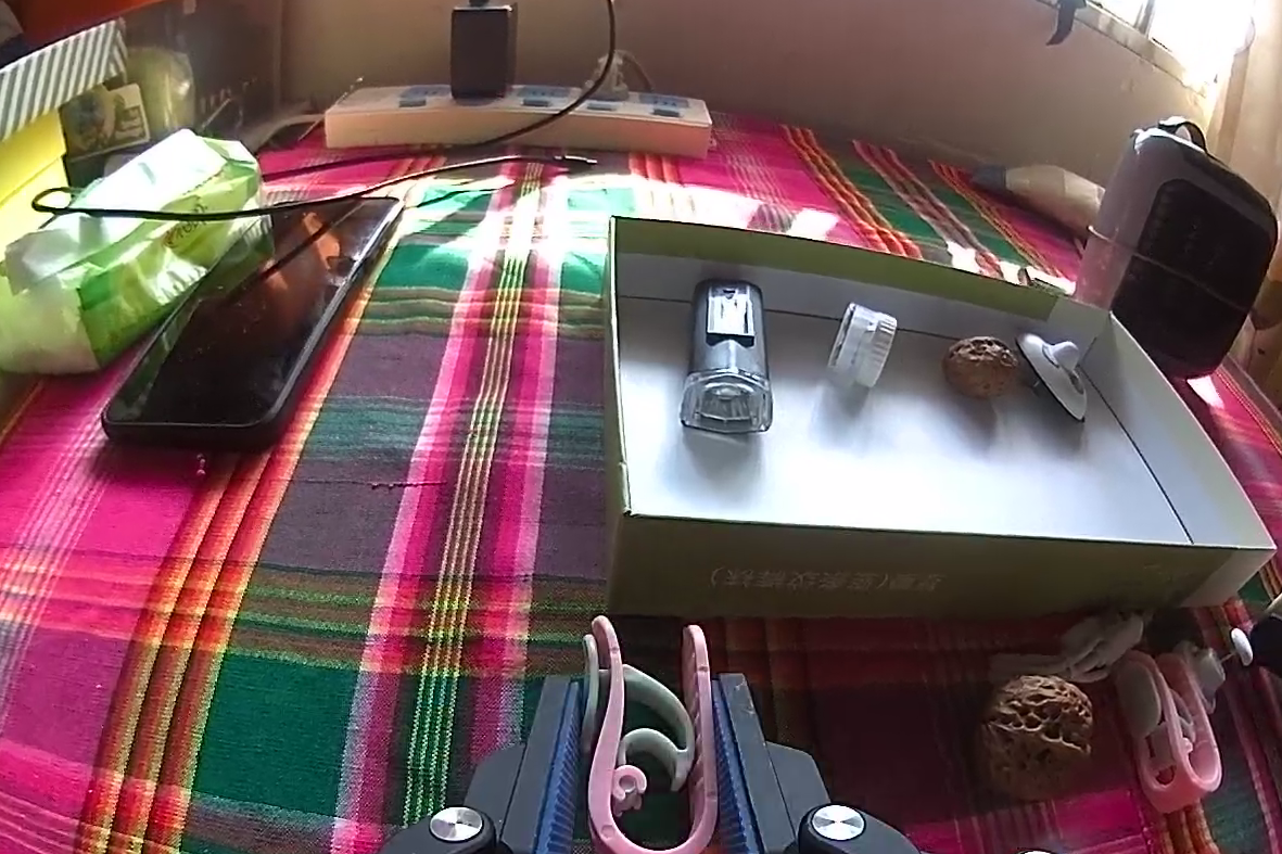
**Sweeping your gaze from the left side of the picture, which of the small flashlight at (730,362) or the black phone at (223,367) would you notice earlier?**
the black phone

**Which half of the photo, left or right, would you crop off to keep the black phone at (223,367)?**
right

